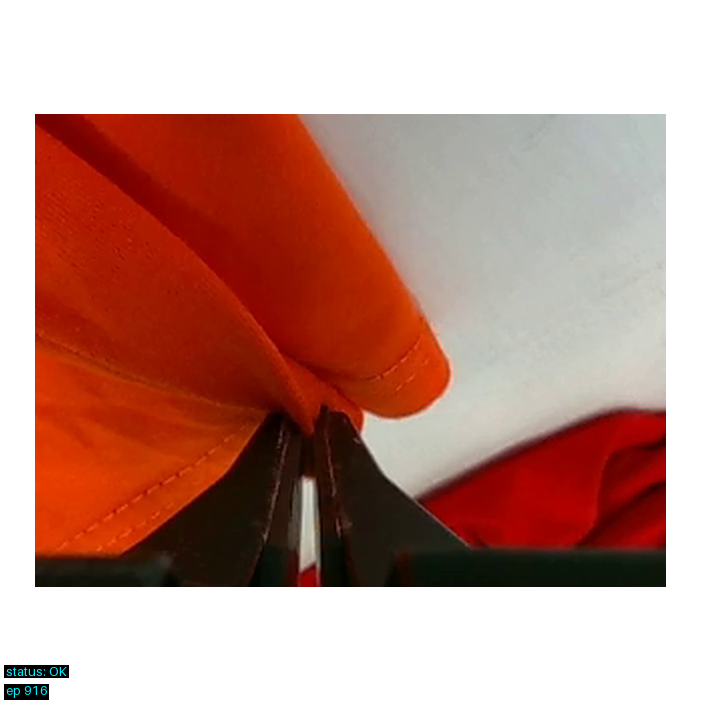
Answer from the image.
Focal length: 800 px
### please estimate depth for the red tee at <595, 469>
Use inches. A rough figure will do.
approx. 8 inches

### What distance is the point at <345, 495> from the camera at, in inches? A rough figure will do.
approx. 4 inches

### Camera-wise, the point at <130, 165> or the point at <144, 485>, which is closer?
the point at <130, 165>

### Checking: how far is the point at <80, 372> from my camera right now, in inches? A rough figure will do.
approx. 5 inches

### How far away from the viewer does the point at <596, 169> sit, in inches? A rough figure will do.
approx. 5 inches

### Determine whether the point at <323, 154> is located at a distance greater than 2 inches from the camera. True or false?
true

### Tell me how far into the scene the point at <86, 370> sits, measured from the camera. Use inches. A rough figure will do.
approx. 5 inches

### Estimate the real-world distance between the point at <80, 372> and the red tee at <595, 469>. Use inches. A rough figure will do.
approx. 5 inches

